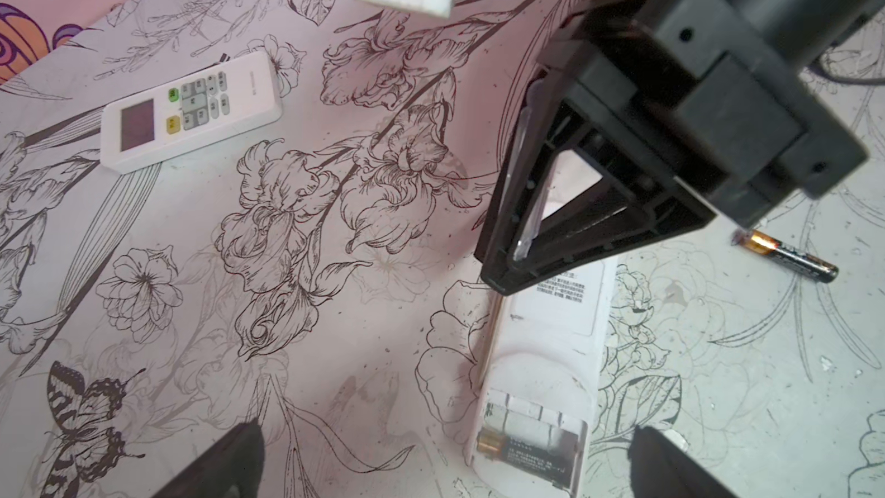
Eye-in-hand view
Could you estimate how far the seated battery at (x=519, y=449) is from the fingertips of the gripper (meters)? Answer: ~0.104 m
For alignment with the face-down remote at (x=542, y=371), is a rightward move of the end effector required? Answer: yes
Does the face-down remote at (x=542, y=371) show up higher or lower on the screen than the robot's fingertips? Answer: higher
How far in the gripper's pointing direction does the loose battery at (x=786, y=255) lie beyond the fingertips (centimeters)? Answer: ~11.3 cm
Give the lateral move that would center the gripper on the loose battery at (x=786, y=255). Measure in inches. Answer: right 7.4 in
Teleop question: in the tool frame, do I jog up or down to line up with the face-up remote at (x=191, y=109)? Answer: up
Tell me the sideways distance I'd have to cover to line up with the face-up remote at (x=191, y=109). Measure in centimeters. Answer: left 17.7 cm
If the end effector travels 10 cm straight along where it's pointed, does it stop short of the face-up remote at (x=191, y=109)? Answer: yes
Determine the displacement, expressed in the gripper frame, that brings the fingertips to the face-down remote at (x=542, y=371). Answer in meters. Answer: right 0.052 m, down 0.055 m and forward 0.078 m
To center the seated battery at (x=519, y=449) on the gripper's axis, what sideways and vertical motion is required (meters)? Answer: right 0.038 m and down 0.079 m
